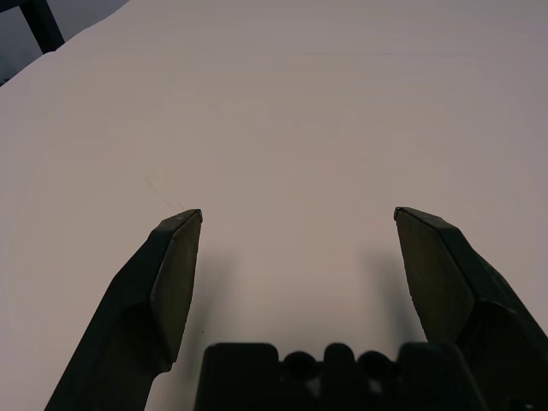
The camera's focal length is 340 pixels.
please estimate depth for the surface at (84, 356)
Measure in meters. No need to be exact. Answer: 0.06 meters.
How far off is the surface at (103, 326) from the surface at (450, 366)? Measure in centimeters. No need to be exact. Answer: 6 centimeters.
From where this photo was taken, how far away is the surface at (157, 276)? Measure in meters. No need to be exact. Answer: 0.08 meters.
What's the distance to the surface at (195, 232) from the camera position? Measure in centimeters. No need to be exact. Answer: 11 centimeters.
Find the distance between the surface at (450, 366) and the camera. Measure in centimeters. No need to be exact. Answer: 6 centimeters.
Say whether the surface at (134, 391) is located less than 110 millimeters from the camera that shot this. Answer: Yes.
